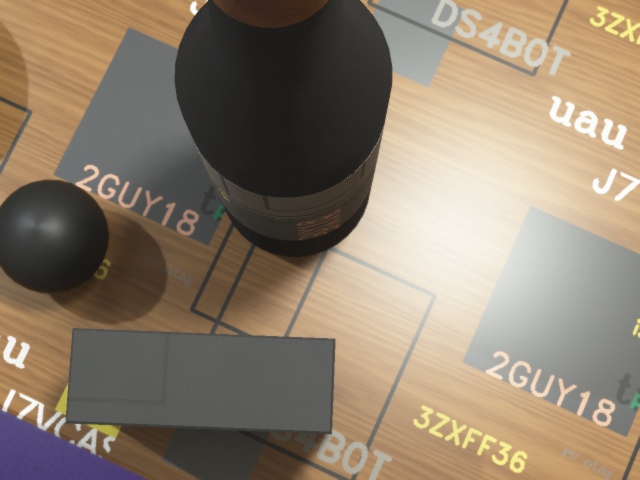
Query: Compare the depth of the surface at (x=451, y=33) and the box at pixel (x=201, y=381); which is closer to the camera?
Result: The box at pixel (x=201, y=381)
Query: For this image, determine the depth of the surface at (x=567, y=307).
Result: Approximately 17 in
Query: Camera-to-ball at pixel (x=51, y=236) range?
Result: Approximately 16 in
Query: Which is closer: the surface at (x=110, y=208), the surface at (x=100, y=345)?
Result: The surface at (x=100, y=345)
